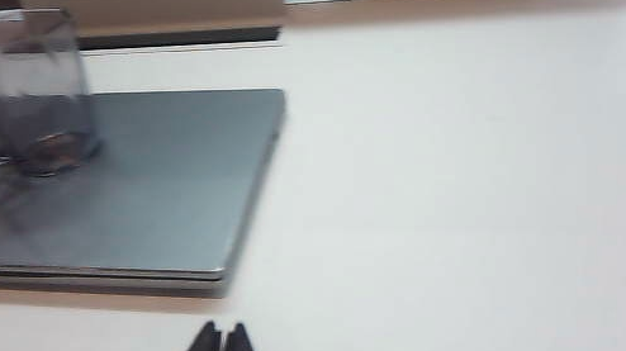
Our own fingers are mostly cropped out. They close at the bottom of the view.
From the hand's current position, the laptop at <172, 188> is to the left.
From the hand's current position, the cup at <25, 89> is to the left.
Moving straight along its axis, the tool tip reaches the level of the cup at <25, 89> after 28 cm.
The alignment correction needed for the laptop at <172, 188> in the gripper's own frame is 7 cm left and 16 cm down.
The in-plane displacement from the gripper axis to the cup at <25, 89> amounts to 17 cm left and 10 cm down.
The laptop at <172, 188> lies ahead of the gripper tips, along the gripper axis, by 24 cm.
